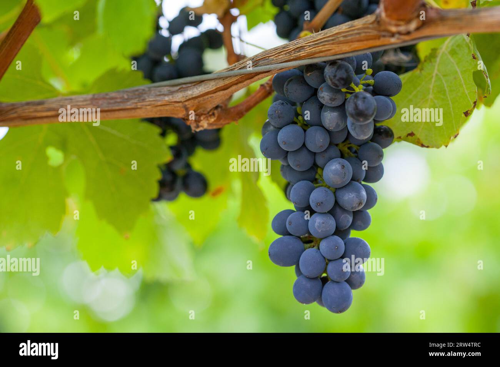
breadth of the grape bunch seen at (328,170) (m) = 0.08
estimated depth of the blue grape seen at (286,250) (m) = 0.42
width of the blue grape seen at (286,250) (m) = 0.02
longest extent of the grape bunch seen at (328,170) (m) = 0.15
